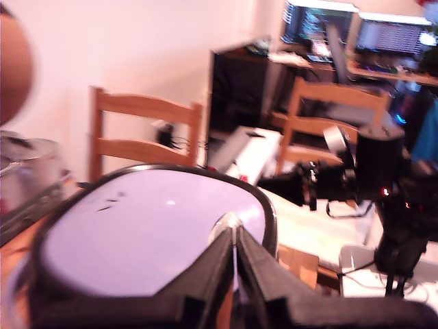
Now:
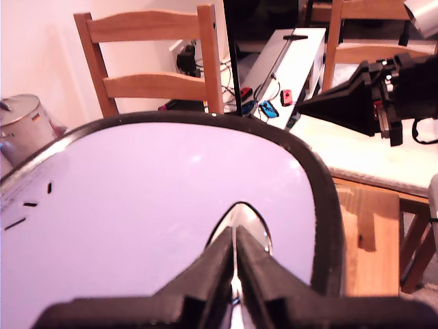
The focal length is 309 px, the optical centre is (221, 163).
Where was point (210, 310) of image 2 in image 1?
on the gripper
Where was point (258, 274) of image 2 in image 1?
on the gripper
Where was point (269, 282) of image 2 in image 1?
on the gripper
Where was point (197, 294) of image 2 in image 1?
on the gripper
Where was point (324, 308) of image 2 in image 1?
on the gripper
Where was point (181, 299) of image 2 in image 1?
on the gripper
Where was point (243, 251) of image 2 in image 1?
on the gripper
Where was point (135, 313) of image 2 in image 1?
on the gripper
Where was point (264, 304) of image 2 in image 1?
on the gripper
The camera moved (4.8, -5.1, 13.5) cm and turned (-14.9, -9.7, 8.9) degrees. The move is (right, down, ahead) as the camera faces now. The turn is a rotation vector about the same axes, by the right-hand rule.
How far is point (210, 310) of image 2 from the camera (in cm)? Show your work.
Same point in image 1: it moves with the camera, so can't triangulate
Estimated depth: about 7.9 cm
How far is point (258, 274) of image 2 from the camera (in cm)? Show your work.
Same point in image 1: it moves with the camera, so can't triangulate
Estimated depth: about 8.9 cm
